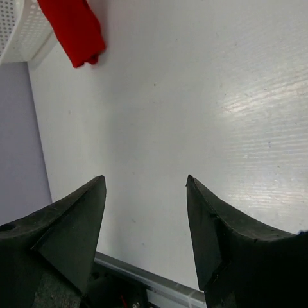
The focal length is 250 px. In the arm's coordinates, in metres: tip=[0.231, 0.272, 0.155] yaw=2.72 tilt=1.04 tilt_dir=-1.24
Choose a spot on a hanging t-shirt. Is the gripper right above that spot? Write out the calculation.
Hanging t-shirt: pixel (75, 29)
Spot straight below the gripper: (265, 152)
Offset right in the picture ≈ -0.282 m
Offset up in the picture ≈ 0.158 m
Picture right, in the arm's axes = (cos(yaw), sin(yaw)) = (cos(2.72), sin(2.72)) = (-0.912, 0.409)
Picture up, in the arm's axes = (-sin(yaw), cos(yaw)) = (-0.409, -0.912)
Move = offset right * picture right + offset up * picture up = -0.282 * (-0.912, 0.409) + 0.158 * (-0.409, -0.912) = (0.193, -0.259) m
Target = tip + move = (0.231, 0.272) + (0.193, -0.259) = (0.424, 0.013) m
Length of the move = sqrt(0.193^2 + (-0.259)^2) = 0.323 m
Lined up (within 0.02 m)? 0.323 >= 0.02, so no
